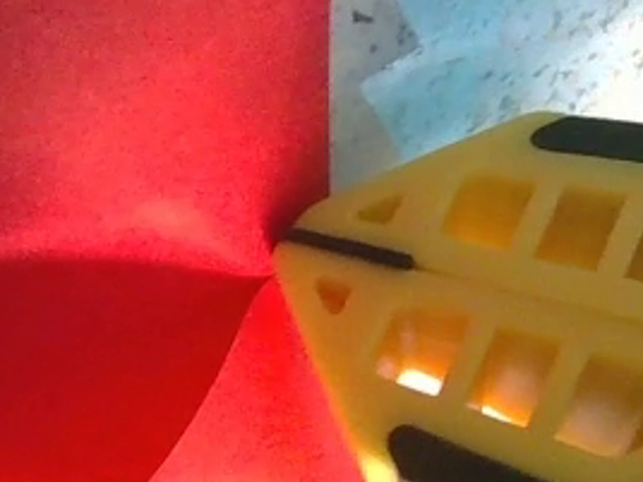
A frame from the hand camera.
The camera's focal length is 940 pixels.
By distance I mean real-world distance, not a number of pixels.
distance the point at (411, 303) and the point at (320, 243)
18 mm

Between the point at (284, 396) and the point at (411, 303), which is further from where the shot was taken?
The point at (284, 396)

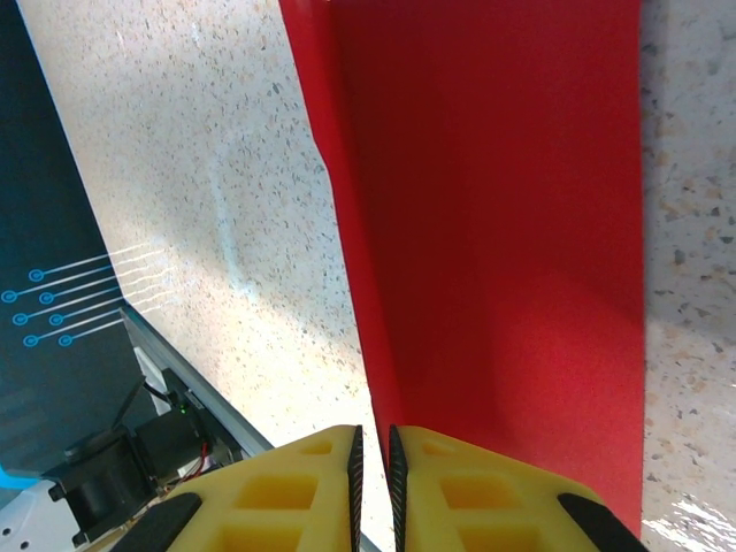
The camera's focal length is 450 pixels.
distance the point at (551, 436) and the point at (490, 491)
75 mm

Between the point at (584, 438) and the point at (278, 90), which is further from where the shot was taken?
The point at (278, 90)

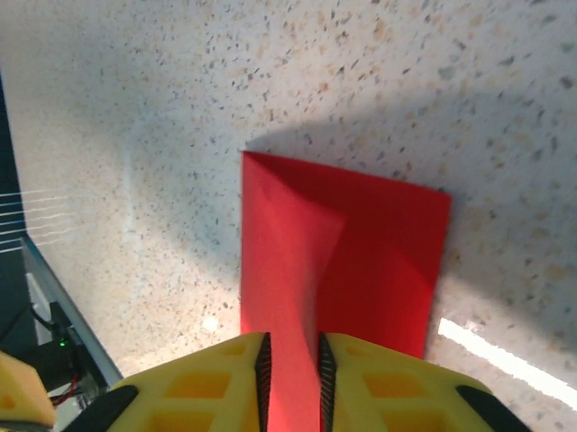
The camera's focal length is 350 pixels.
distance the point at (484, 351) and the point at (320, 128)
90 mm

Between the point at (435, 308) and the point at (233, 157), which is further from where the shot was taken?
The point at (233, 157)

